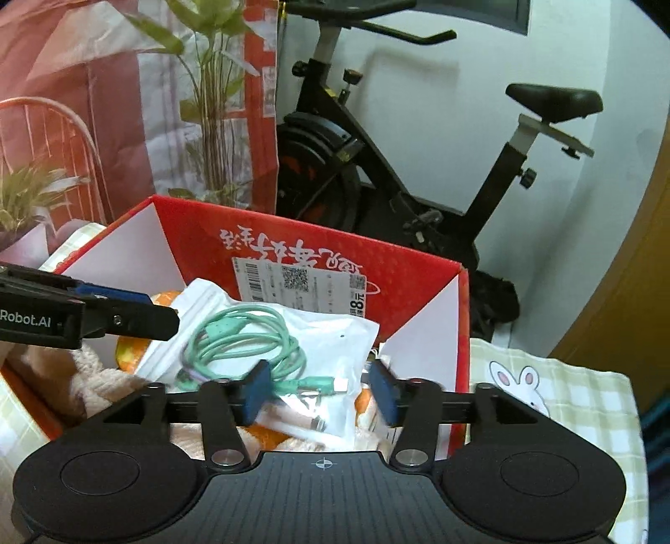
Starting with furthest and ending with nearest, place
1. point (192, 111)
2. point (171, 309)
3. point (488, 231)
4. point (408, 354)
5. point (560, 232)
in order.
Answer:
point (488, 231) > point (560, 232) > point (192, 111) > point (408, 354) > point (171, 309)

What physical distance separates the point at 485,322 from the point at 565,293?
1.236 feet

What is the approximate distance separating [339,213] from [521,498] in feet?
3.220

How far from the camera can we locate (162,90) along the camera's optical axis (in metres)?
0.475

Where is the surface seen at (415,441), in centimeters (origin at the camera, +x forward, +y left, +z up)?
(6.0, -2.1, -3.2)

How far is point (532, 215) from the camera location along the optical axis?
0.865 m

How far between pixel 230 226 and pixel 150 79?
0.469 m

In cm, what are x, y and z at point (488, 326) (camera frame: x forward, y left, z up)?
(96.6, -57.6, -11.8)

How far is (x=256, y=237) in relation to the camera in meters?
0.266

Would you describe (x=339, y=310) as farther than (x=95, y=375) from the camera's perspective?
Yes

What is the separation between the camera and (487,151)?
0.842 m

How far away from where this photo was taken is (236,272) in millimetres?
298

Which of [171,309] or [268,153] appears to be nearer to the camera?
[171,309]

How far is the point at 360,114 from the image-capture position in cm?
100.1

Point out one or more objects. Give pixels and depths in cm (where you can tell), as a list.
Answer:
- red cardboard box [201,234]: 28.5 cm
- coiled green cable [260,334]
- beige plush toy [90,376]: 15.8 cm
- black exercise bike [377,167]: 82.1 cm

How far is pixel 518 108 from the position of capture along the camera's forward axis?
2.297 feet

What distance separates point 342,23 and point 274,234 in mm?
769

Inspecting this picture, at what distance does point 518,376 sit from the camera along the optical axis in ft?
0.966
